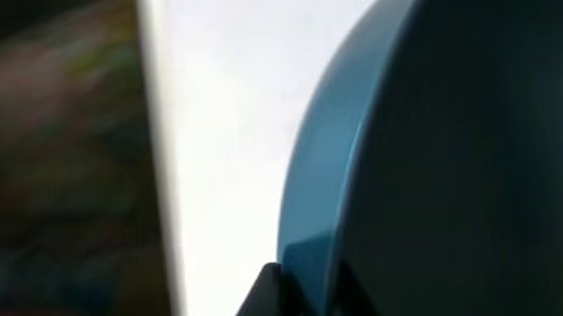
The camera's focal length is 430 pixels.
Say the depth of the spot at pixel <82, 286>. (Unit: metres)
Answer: 1.338 metres
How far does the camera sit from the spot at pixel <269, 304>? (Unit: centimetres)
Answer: 7.7 centimetres
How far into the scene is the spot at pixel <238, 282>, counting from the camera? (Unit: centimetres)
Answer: 108.8 centimetres
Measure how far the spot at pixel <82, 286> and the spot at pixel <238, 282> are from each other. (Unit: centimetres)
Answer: 56.7 centimetres
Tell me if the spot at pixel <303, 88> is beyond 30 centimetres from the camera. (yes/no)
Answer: yes
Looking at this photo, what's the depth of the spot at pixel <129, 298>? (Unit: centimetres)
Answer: 130.5 centimetres
